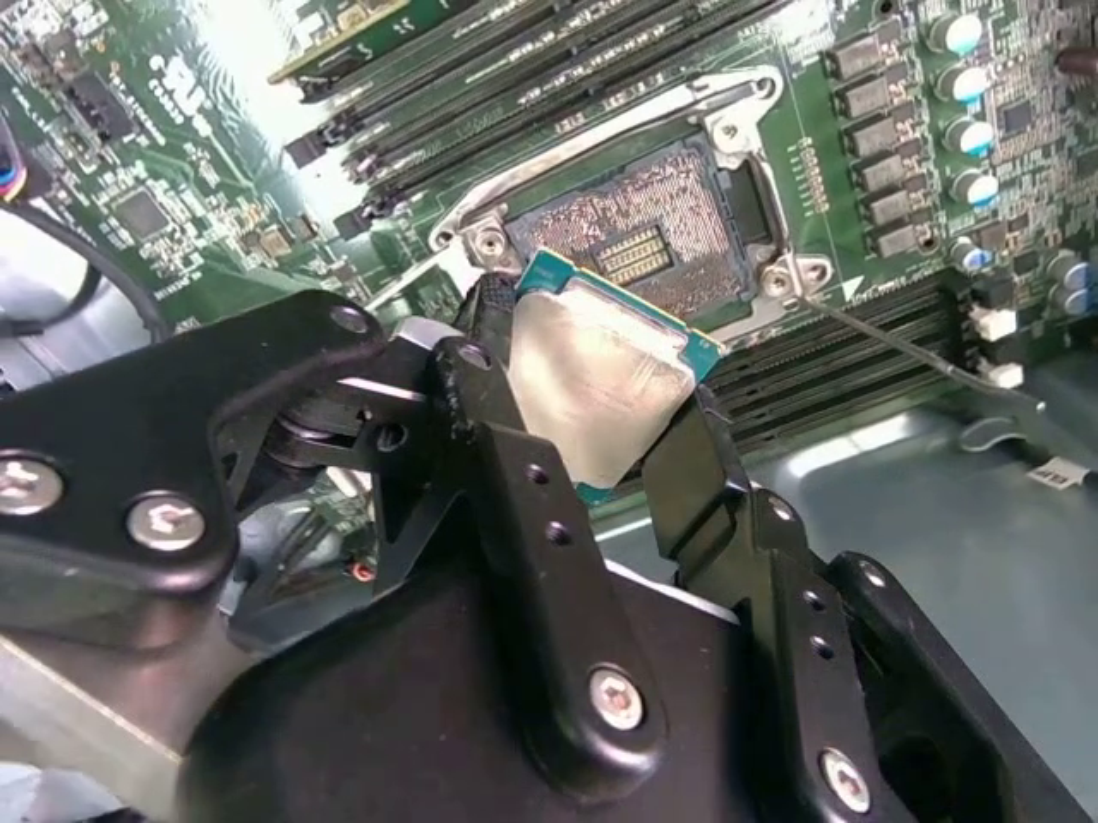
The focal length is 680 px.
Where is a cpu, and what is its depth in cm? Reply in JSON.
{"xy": [603, 379], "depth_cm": 14.4}
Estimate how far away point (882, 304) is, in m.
0.203
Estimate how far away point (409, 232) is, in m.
0.194
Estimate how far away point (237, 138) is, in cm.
18.0
